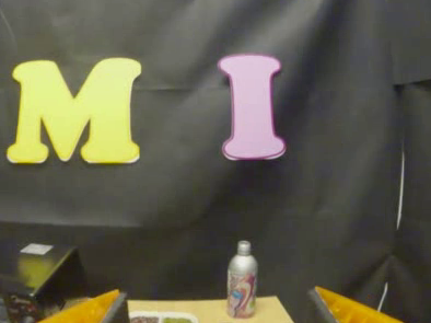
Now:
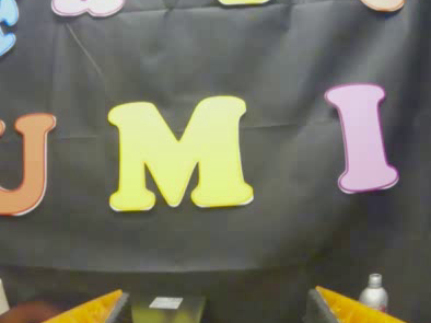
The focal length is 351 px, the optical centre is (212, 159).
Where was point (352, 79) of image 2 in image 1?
[250, 50]
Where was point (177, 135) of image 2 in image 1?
[73, 92]
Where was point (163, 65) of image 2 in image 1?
[69, 27]
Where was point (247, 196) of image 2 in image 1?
[133, 155]
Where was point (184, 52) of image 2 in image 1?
[91, 15]
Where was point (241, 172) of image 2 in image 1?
[129, 131]
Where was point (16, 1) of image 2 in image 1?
out of view
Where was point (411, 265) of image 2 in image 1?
[297, 239]
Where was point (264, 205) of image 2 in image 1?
[149, 165]
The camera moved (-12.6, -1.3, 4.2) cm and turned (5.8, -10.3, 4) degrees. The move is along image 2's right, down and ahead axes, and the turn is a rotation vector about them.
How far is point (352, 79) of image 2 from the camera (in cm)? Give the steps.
Same point in image 1: (250, 50)
Lens distortion: too large to triangulate
Depth: about 84.7 cm
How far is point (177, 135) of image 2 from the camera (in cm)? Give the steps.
Same point in image 1: (73, 92)
Lens distortion: too large to triangulate
Depth: about 85.8 cm
